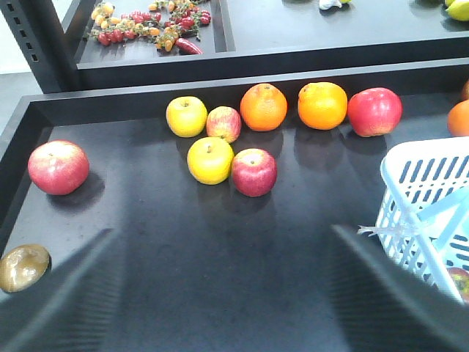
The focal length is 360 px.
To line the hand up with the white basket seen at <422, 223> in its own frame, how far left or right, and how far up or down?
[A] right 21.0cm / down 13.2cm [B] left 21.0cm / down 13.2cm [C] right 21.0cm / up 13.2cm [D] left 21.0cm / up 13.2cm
[A] right 21.0cm / down 13.2cm

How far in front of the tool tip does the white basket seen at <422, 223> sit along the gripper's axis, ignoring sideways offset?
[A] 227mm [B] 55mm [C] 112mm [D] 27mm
[A] 227mm

